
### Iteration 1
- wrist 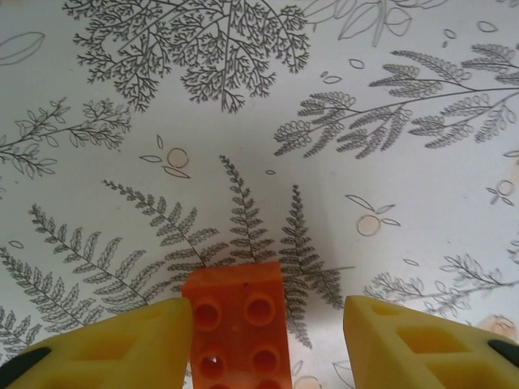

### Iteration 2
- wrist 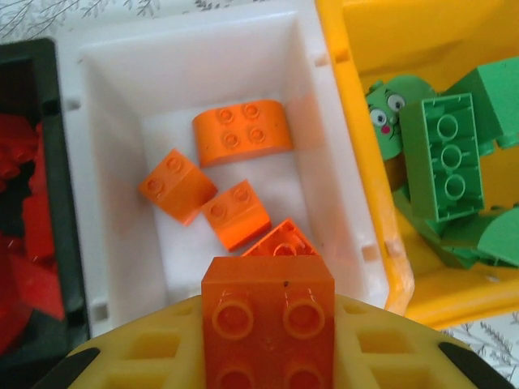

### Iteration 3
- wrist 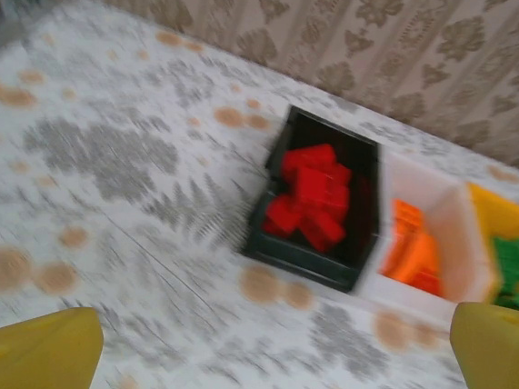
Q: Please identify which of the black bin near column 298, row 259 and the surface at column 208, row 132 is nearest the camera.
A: the black bin near column 298, row 259
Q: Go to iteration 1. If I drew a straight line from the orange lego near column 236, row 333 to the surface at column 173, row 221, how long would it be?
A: approx. 45mm
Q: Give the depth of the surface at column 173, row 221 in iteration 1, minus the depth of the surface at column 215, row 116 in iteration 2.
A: -80mm
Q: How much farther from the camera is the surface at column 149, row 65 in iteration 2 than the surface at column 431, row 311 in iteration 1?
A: 41mm
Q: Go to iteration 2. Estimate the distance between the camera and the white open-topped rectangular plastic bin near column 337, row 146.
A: approx. 138mm
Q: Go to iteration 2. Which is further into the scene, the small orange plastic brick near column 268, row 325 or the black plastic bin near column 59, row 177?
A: the black plastic bin
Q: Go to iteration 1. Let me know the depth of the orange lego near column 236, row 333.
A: approx. 99mm
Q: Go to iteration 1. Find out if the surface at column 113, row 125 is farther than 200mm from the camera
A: no
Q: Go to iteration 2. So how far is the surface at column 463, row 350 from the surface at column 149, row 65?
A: approx. 168mm
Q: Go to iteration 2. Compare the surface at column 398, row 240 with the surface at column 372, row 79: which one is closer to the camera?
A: the surface at column 398, row 240
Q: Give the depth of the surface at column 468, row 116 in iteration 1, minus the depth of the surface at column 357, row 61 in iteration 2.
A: -84mm
